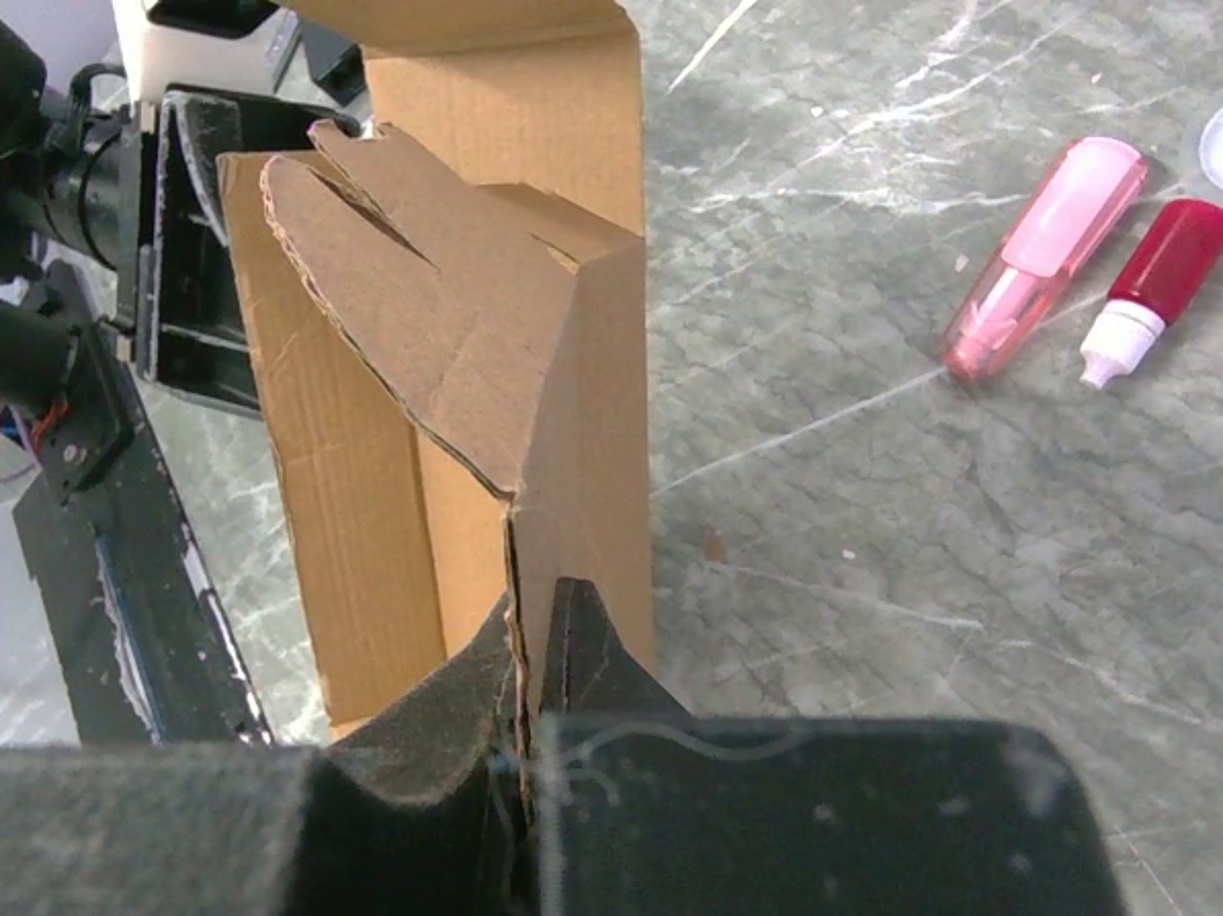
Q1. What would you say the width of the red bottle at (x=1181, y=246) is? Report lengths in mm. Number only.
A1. 20

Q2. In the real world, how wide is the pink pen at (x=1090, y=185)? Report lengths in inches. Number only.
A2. 1.0

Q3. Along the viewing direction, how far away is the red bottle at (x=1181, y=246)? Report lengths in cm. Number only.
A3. 25.6

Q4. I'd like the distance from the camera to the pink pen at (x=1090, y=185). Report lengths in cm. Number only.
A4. 27.8

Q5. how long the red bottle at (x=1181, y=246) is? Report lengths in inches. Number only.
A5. 2.4

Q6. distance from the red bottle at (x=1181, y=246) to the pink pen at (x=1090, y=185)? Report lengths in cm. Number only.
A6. 3.6

